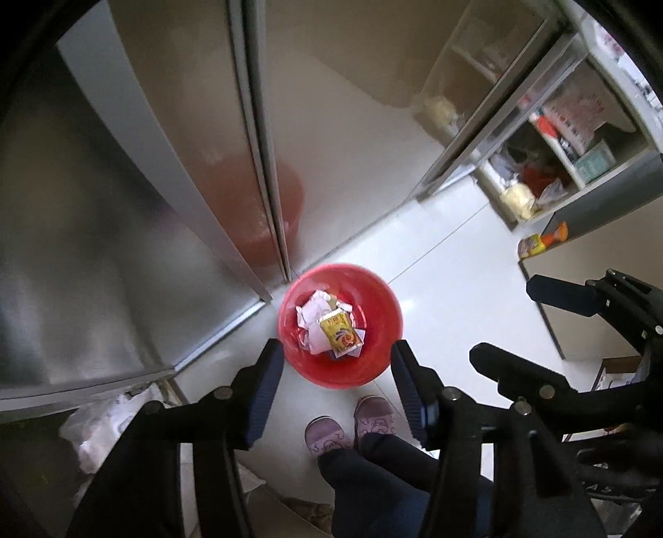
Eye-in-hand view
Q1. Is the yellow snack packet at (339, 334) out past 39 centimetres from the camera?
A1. yes

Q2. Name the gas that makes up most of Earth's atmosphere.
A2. Nitrogen

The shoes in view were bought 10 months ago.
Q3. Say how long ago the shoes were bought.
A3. The shoes were bought 10 months ago.

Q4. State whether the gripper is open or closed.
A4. Open

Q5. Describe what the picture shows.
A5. A camera looks down past black gripper fingers at a red tub holding scraps and a yellow packet on a pale tiled floor, with a person's shoes below it and shiny cabinet panels and cluttered shelves around.

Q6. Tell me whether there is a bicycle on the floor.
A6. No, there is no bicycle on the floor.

